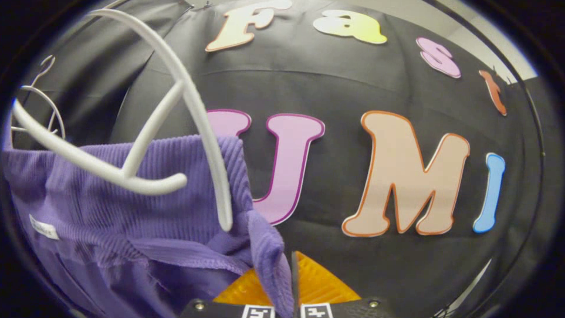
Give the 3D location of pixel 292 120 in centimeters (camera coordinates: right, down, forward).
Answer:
(2.1, -9.4, 39.2)

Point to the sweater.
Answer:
(143, 230)

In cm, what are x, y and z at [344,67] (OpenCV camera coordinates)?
(15.3, -26.7, 40.5)

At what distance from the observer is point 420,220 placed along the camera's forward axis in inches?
12.75

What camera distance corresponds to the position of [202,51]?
0.475 m

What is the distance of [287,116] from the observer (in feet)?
1.296

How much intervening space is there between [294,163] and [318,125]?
0.105m

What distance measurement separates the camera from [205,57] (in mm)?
470

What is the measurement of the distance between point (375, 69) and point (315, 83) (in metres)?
0.181

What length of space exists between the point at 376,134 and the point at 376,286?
1.347 feet

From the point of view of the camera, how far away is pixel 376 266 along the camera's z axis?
1.057 feet

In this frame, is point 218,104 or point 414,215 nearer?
point 414,215

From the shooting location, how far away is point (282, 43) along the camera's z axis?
440 mm

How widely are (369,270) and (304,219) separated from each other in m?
0.218

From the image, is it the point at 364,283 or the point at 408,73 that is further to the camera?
the point at 408,73

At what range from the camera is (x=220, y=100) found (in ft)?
1.416

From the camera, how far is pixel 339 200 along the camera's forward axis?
358 mm
